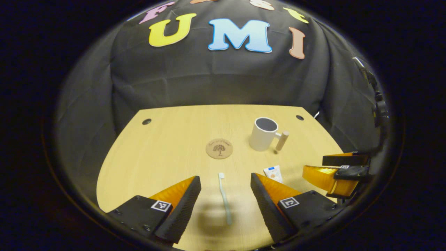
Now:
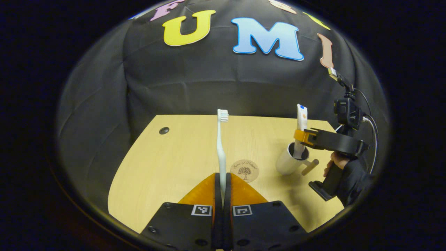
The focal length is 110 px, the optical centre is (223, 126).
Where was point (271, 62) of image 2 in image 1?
[242, 56]
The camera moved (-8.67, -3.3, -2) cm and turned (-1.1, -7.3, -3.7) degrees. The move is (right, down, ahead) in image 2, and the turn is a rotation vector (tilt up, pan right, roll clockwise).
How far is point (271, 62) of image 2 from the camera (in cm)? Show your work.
Same point in image 1: (242, 56)
Lens distortion: too large to triangulate
Estimated depth ≈ 48.9 cm
